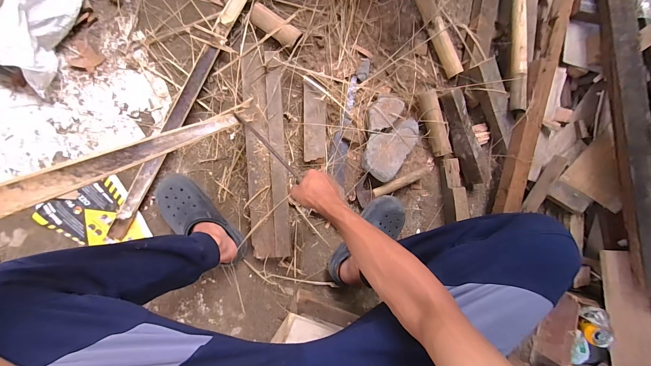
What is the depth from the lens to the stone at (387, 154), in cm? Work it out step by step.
Edges: (411, 118), (373, 177)
Real span across the line of sight ≈ 19.0 cm
Span in pixels = √((411 - 373)² + (177 - 118)²) = 70 px
Focal length ≈ 280 px
Depth = focal length × real span / span in pixels = 280 × 19.0 / 70 = 76.0 cm
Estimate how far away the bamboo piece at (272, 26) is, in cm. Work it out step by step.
Edges: (251, 10), (296, 41)
Real span across the line of sight ≈ 14.6 cm
Span in pixels = √((296 - 251)² + (41 - 10)²) = 55 px
Depth = focal length × real span / span in pixels = 280 × 14.6 / 55 = 74.3 cm
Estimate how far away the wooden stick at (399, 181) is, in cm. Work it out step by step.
Edges: (373, 194), (433, 167)
Real span across the line of sight ≈ 18.6 cm
Span in pixels = √((433 - 373)² + (194 - 167)²) = 66 px
Depth = focal length × real span / span in pixels = 280 × 18.6 / 66 = 78.9 cm
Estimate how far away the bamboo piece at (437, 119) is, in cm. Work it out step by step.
Edges: (426, 90), (444, 156)
Real span across the line of sight ≈ 19.3 cm
Span in pixels = √((444 - 426)² + (156 - 90)²) = 68 px
Depth = focal length × real span / span in pixels = 280 × 19.3 / 68 = 79.5 cm
